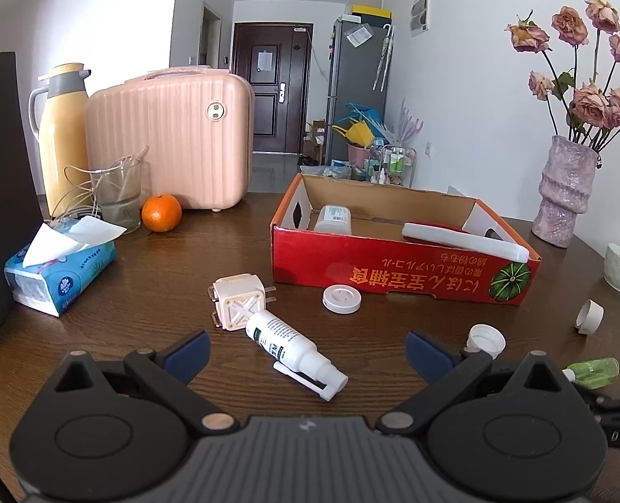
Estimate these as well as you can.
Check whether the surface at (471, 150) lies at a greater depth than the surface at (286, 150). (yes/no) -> No.
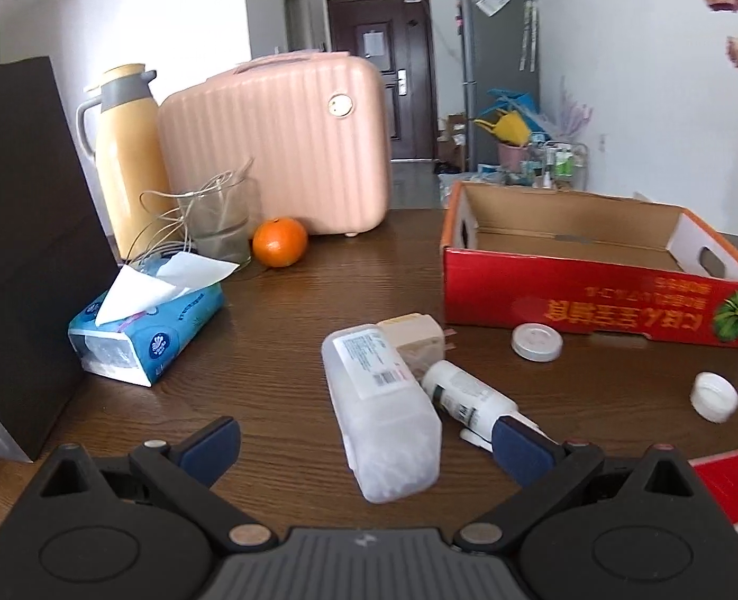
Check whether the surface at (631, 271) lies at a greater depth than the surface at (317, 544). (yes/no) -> Yes.
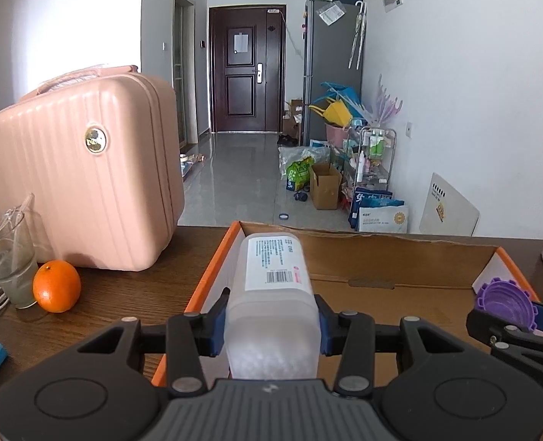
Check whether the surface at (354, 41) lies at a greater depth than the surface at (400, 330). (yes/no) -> Yes.
